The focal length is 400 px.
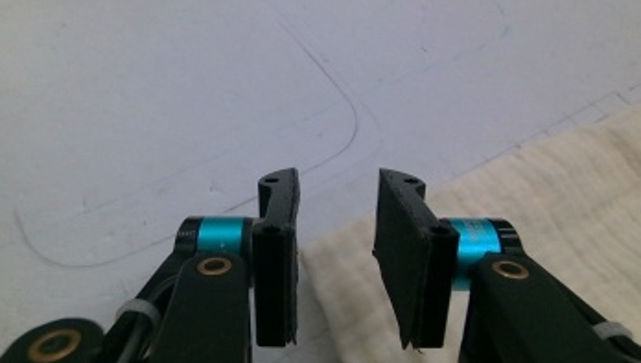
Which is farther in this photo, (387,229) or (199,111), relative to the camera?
(199,111)

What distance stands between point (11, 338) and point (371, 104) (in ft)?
0.545

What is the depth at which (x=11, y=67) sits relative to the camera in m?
0.178

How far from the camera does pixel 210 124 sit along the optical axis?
0.174 m

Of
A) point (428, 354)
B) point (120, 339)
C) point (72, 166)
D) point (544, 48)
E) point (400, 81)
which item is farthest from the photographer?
point (544, 48)

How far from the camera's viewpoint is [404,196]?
9.3cm

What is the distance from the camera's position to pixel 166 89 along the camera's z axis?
18.2cm

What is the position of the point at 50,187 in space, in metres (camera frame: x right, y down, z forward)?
(-0.103, 0.002, 0.147)

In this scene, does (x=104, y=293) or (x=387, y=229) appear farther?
(x=104, y=293)

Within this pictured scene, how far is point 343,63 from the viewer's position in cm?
20.9

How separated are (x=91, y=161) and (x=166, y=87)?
0.163 ft

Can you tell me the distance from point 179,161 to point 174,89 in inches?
1.66

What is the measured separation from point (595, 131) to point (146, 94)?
0.218m

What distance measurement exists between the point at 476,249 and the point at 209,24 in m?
0.188

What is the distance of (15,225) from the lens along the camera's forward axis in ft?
0.447

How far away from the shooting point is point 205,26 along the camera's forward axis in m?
0.211

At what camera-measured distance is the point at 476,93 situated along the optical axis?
0.210 metres

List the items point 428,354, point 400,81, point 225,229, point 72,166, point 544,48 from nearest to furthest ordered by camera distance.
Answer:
point 225,229, point 428,354, point 72,166, point 400,81, point 544,48

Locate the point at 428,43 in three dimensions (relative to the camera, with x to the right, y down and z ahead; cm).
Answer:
(6.0, -7.8, 22.9)

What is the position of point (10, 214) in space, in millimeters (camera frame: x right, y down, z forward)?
(-113, 12, 138)

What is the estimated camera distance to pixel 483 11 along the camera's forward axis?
254 millimetres

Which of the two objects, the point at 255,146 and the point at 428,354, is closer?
the point at 428,354

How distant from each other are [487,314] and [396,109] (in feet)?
0.457
